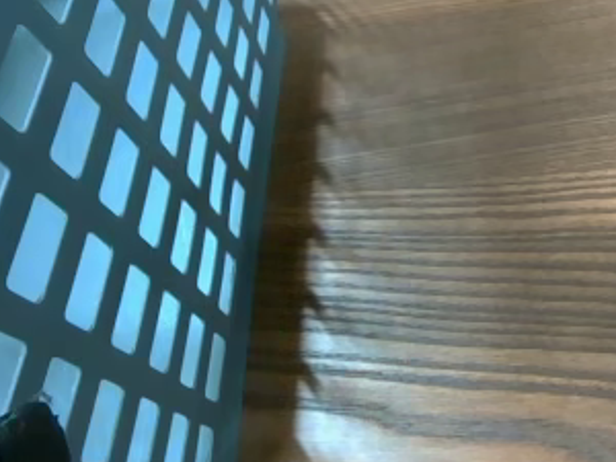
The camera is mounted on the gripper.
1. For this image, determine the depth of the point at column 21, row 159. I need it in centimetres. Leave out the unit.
17.4
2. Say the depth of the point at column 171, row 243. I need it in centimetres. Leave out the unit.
24.8
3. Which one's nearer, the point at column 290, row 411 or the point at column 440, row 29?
point at column 290, row 411
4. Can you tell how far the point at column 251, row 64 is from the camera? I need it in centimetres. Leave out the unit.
33.9
